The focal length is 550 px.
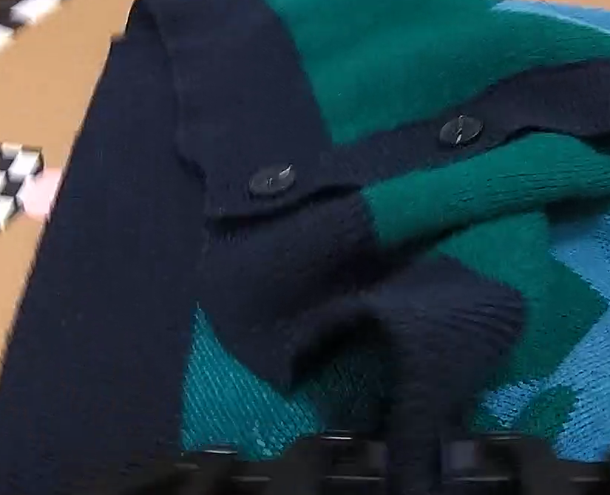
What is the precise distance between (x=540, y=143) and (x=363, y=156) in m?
0.075

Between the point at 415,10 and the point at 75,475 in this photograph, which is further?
the point at 415,10

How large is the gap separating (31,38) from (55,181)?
0.136 m

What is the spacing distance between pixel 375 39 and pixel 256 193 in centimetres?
11.1

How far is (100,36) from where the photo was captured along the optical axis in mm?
304

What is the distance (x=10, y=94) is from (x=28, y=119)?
0.099 feet

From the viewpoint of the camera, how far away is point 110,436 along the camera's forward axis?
0.170m

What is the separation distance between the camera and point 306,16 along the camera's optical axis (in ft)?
0.953

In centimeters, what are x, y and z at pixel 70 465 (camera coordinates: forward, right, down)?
(16.3, -8.2, 6.9)

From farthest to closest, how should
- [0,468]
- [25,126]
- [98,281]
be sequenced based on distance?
1. [25,126]
2. [98,281]
3. [0,468]

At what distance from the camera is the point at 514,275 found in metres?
0.190

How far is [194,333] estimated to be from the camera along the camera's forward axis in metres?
0.192

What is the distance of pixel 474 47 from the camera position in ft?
0.799

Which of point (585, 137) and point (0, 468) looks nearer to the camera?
point (0, 468)

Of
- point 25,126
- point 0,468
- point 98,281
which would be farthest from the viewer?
point 25,126

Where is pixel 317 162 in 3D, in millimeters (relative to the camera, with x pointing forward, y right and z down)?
(232, 5, -36)

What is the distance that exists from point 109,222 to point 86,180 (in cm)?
2.9

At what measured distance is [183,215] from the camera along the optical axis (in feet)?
0.740

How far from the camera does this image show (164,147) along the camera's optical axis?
0.821 feet

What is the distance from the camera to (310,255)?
195mm

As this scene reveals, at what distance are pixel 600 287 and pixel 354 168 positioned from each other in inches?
4.39

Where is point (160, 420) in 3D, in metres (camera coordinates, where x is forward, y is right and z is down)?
(0.173, -0.050, 0.055)

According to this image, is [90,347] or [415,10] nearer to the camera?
[90,347]
